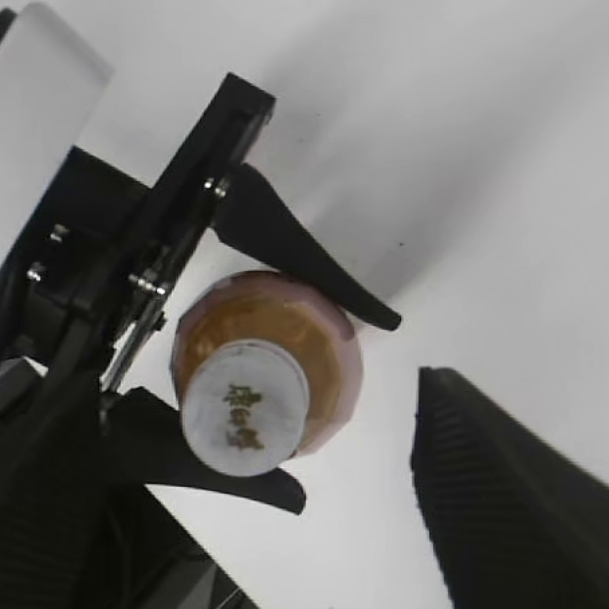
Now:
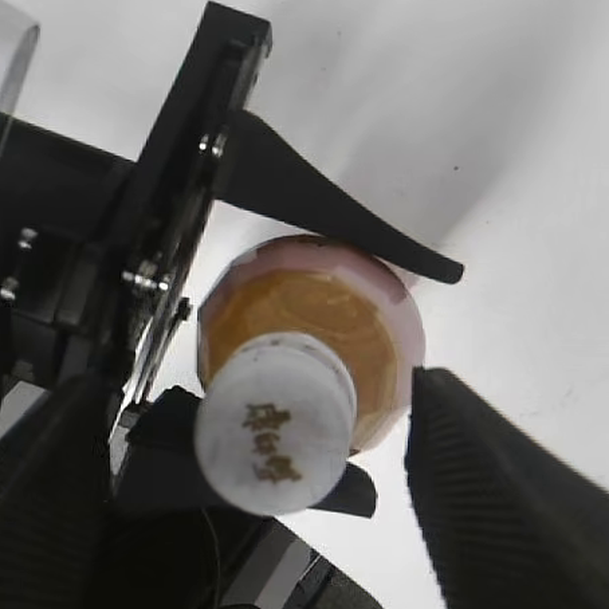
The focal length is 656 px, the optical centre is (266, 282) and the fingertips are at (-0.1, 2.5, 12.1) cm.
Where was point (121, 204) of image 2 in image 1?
[135, 220]
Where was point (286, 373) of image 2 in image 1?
[262, 366]
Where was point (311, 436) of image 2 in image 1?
[276, 416]
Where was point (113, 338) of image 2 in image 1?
[103, 332]
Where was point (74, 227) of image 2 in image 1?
[98, 231]
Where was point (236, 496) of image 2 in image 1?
[209, 456]
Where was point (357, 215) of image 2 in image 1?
[324, 263]
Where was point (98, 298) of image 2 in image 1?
[105, 293]
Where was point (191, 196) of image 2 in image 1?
[190, 224]
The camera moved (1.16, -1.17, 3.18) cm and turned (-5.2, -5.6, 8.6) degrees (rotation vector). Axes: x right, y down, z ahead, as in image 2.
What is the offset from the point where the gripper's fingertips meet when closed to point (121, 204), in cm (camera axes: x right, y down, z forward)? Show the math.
In image 1: (135, 220)
Lens distortion: small
Without the rotation = (135, 220) rotated by (5.2, 5.6, -8.6) degrees = (187, 176)
Parallax in x = 187 - 121 = 66 px
Pixels from centre = 187 - 266 = -79 px
Depth = (focal length · move right - pixels from centre · move ahead) / parallax = (656 · 1.16 - (-79) · 3.18) / 66 = (760.96 - (-251.22)) / 66 = 1012.18 / 66 = 15.3 cm
Right of the camera = (x - centre x) · depth / focal length = (121 - 266) · 15.3 / 656 = -3.4 cm
Down from the camera = (y - centre y) · depth / focal length = (204 - 282) · 15.3 / 656 = -1.8 cm
From the fingertips = (right, down, depth) - fingertips = (-3.4, -1.8, 15.3) - (-0.1, 2.5, 12.1) = (-3.3, -4.3, 3.2) cm
Is that point where the fingertips would close? no
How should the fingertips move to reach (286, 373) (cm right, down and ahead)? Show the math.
In image 1: (262, 366)
Lens distortion: small
Without the rotation = (262, 366) rotated by (5.2, 5.6, -8.6) degrees = (334, 301)
Parallax in y = 301 - 373 = -72 px
Pixels from centre = 301 - 282 = 19 px
Depth = (focal length · move down - pixels from centre · move ahead) / parallax = (656 · (-1.17) - 19 · 3.18) / (-72) = (-767.52 - 60.42) / (-72) = -827.94 / (-72) = 11.5 cm
Right of the camera = (x - centre x) · depth / focal length = (286 - 266) · 11.5 / 656 = 0.4 cm
Down from the camera = (y - centre y) · depth / focal length = (373 - 282) · 11.5 / 656 = 1.6 cm
From the fingertips = (right, down, depth) - fingertips = (0.4, 1.6, 11.5) - (-0.1, 2.5, 12.1) = (0.5, -0.9, -0.6) cm
Is that point where the fingertips would close? maybe
